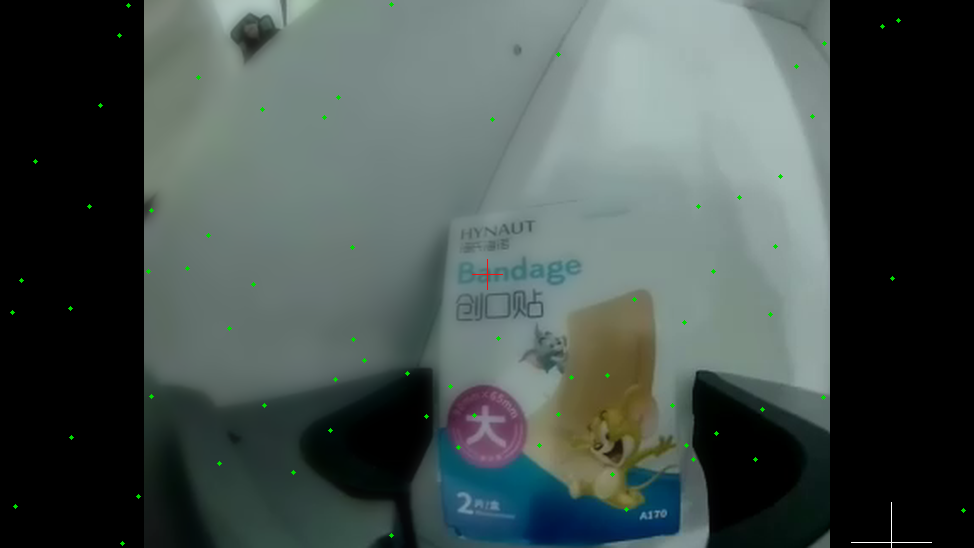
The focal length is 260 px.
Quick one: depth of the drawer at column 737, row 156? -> 91 millimetres
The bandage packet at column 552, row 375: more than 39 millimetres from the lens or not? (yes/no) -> yes
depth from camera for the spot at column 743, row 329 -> 78 millimetres
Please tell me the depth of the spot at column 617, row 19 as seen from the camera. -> 155 millimetres
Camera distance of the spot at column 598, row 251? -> 93 millimetres
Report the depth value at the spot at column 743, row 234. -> 85 millimetres
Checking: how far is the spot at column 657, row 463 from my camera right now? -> 65 millimetres
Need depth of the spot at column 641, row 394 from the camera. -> 74 millimetres
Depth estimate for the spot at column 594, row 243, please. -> 94 millimetres
